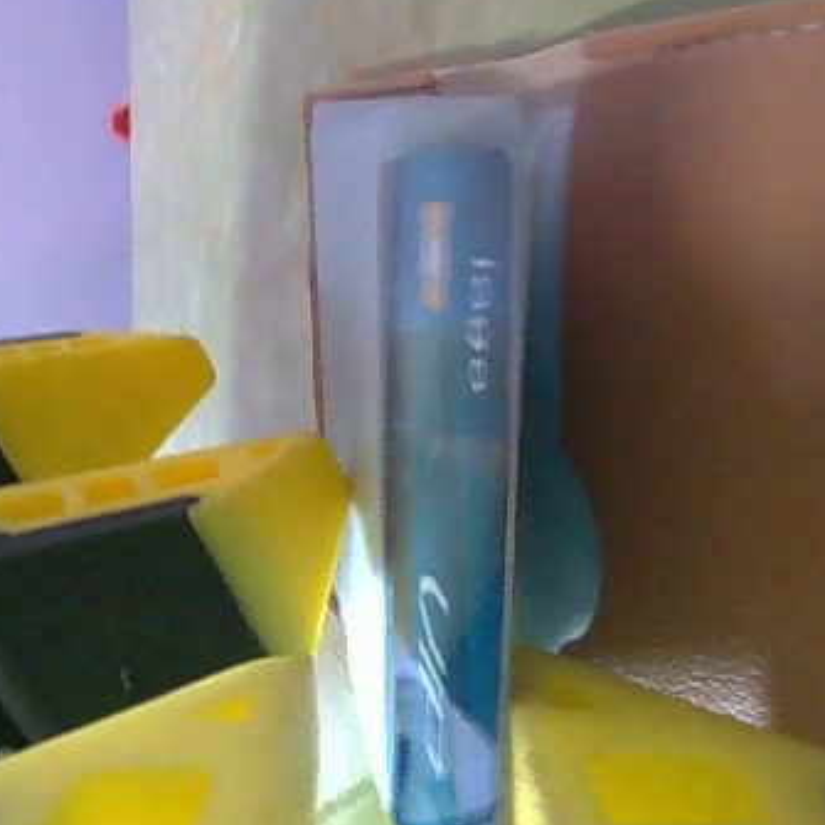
Say someone nudges the card holder at 821,346 straight toward the middle of the picture. Would it slide left or right? Format: JSON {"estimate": "left"}
Could the gripper sweep through the whole right half of the photo and hit the part of the card holder at 821,346? Format: JSON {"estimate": "yes"}
